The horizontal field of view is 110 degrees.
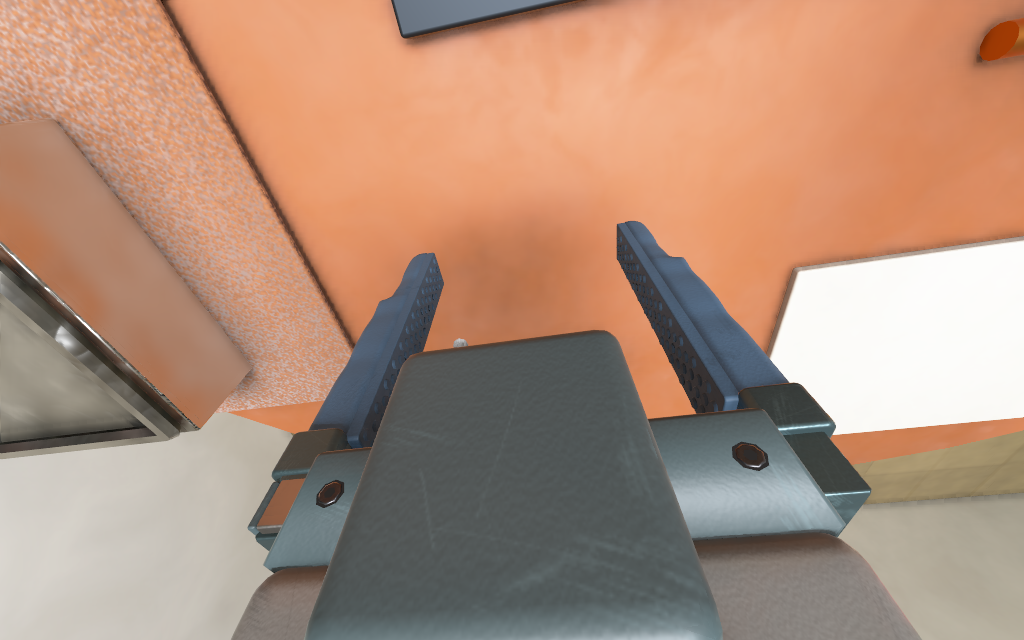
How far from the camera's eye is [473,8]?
0.170 metres

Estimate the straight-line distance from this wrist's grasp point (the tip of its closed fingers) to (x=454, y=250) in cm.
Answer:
10.2

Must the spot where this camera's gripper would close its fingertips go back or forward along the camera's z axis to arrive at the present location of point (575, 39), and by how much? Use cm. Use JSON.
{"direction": "forward", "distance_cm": 2.0}

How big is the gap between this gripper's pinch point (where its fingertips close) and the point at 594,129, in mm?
101

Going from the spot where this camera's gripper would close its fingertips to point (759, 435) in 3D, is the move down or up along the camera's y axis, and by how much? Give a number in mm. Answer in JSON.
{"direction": "down", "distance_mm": 48}

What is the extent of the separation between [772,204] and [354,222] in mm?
274

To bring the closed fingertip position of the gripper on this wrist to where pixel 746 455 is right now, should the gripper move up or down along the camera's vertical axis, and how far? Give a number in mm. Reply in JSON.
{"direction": "down", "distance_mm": 50}

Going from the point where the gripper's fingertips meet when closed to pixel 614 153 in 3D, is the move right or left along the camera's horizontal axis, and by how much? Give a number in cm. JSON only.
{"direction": "right", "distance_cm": 5.5}

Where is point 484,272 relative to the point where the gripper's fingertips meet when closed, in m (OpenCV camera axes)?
(-0.026, -0.005, 0.099)

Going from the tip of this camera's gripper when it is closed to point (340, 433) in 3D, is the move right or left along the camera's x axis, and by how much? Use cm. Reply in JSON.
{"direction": "left", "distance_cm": 4.5}

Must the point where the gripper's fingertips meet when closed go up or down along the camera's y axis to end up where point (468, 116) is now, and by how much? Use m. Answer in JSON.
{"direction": "up", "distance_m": 0.086}

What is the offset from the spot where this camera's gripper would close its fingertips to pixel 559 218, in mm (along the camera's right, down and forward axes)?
(25, -38, 75)

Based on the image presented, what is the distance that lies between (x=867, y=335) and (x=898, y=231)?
0.281 feet

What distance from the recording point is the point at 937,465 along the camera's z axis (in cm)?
170.8

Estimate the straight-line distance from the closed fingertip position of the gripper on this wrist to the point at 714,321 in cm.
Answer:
9.0

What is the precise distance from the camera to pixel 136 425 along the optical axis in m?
0.252

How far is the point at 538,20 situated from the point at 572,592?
9.06 inches

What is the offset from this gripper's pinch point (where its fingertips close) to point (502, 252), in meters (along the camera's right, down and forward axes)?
(-0.013, -0.018, 0.090)

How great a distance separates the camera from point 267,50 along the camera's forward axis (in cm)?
18.9

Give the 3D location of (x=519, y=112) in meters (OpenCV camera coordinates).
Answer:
(0.004, -0.117, 0.205)
